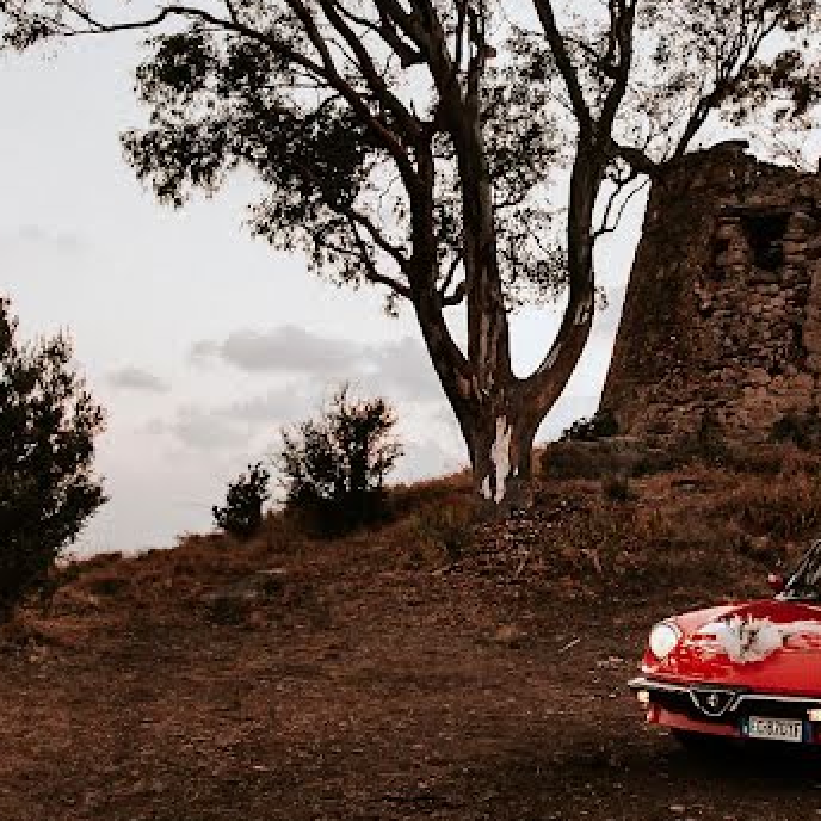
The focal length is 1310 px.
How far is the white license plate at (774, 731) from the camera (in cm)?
707.4
